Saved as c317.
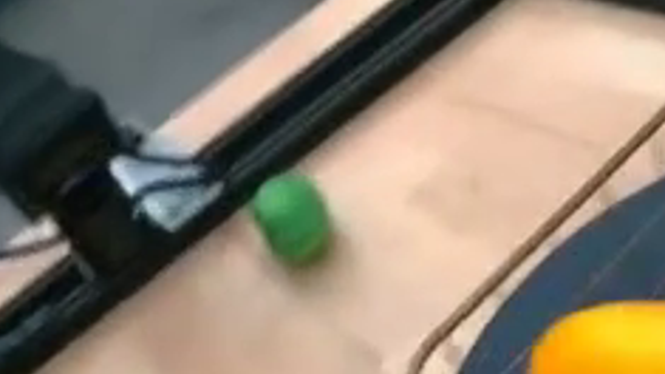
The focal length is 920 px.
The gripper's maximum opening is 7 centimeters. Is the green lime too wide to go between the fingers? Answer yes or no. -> no
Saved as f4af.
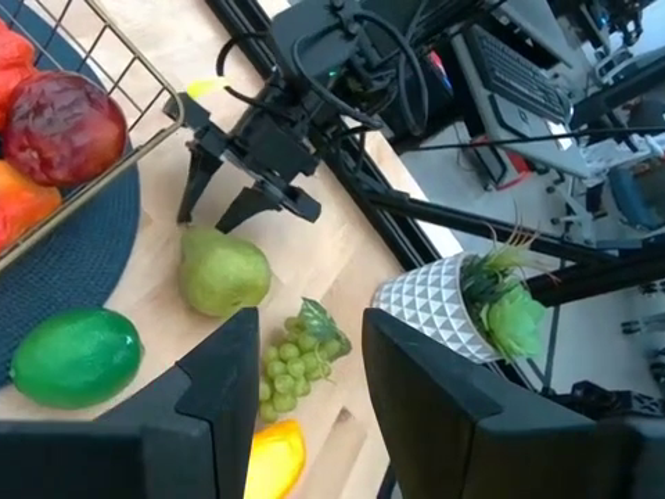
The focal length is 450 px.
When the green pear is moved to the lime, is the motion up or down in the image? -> down
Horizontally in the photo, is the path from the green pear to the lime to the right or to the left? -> left
